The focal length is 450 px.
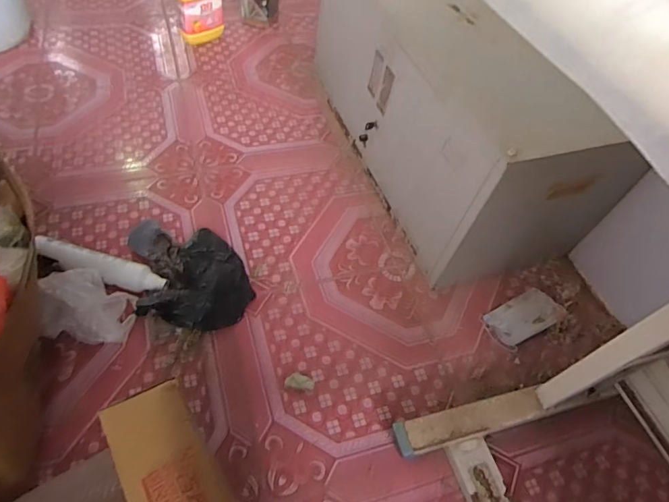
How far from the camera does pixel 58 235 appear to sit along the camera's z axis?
984mm

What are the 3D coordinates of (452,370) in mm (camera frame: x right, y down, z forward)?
(234, 239, 913)

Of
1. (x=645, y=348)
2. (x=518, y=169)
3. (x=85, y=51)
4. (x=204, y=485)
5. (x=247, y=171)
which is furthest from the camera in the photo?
(x=85, y=51)

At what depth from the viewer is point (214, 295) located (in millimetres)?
868

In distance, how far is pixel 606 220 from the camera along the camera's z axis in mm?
1006

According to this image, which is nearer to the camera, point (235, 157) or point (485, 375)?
point (485, 375)

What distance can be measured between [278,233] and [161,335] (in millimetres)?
354

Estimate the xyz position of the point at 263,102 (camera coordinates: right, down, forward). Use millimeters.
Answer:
(-215, -445, 1332)

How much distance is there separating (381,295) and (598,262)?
49.9 centimetres

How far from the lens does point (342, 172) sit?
3.920 ft

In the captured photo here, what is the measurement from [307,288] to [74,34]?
1.18 m

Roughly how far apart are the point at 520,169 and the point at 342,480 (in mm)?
603

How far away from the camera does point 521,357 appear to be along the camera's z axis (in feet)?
3.12

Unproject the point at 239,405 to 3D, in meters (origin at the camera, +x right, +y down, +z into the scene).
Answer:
(-0.178, 0.288, 0.827)

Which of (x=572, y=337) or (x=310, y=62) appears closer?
(x=572, y=337)

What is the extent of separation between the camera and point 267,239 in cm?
104.6

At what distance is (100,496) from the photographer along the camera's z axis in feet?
2.25

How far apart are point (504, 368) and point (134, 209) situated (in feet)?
2.93

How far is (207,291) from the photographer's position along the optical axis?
0.88 metres

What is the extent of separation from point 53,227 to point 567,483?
3.803ft

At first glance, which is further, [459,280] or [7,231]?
[459,280]

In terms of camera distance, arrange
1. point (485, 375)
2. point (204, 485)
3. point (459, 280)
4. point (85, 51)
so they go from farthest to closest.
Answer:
point (85, 51), point (459, 280), point (485, 375), point (204, 485)

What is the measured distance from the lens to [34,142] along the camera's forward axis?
44.34 inches
